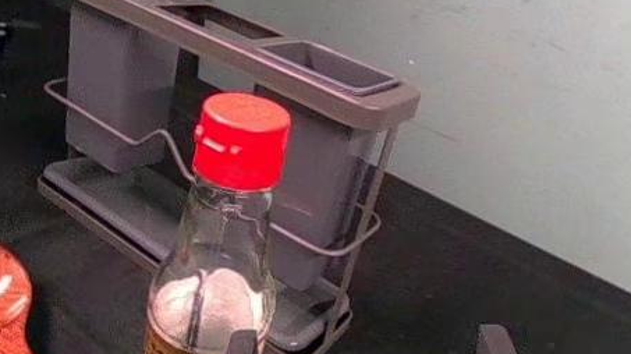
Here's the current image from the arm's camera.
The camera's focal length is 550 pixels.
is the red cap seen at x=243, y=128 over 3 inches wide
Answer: No.
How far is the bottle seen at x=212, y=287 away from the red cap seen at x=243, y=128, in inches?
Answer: 2.3 inches.
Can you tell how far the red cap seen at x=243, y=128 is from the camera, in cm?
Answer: 16.4 centimeters.
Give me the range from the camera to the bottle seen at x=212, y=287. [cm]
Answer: 18.4 centimeters.
